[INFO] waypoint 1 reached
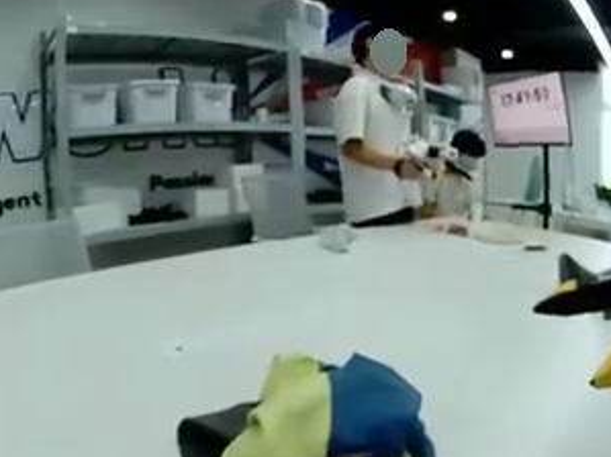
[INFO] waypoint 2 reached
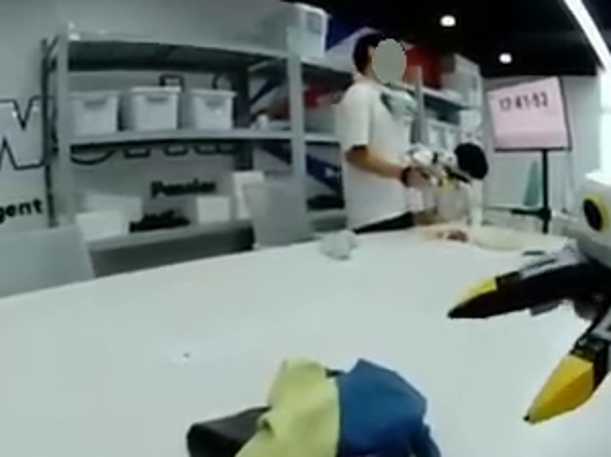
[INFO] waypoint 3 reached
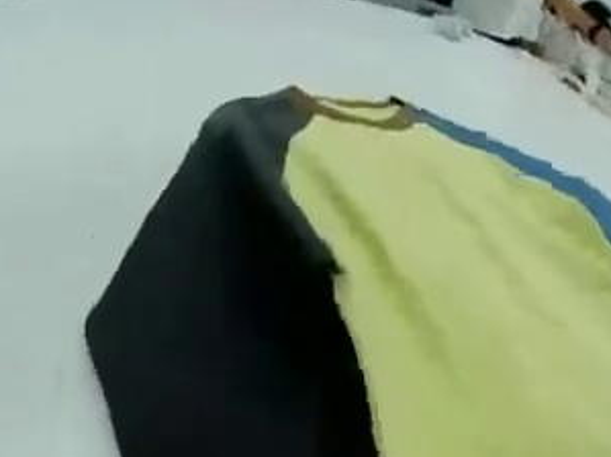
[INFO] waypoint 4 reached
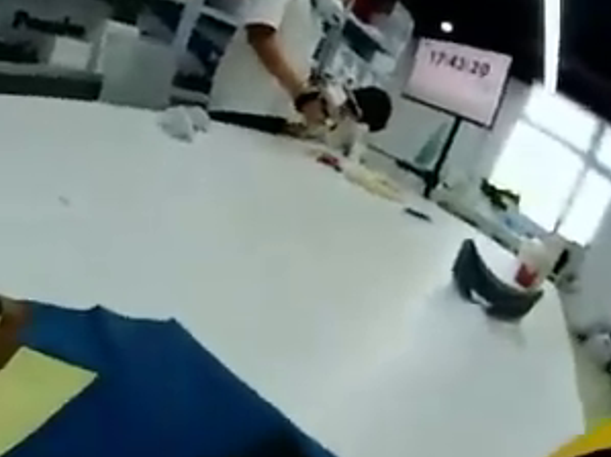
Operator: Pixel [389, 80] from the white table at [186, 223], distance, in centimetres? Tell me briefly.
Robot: About 489 cm, straight-line.
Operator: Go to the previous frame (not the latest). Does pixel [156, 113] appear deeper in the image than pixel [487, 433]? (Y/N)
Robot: Y.
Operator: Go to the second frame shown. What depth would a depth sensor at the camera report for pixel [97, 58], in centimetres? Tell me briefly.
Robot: That's 225 cm.
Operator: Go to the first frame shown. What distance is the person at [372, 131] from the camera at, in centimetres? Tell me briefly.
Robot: Estimated at 180 cm.
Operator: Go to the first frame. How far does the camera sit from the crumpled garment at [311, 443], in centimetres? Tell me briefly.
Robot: Roughly 27 cm from the viewpoint.
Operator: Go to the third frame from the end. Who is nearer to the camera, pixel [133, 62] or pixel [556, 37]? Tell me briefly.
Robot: Pixel [133, 62] is nearer the lens.
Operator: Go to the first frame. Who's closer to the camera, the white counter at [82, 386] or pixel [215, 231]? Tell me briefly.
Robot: Closer: the white counter at [82, 386]
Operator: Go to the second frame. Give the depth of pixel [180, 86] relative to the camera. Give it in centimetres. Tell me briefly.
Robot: Pixel [180, 86] sits about 300 cm away.
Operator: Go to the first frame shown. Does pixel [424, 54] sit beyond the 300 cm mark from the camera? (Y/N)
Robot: Y.
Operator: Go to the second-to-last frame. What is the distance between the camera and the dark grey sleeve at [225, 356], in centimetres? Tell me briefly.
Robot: I'd say 16 cm.
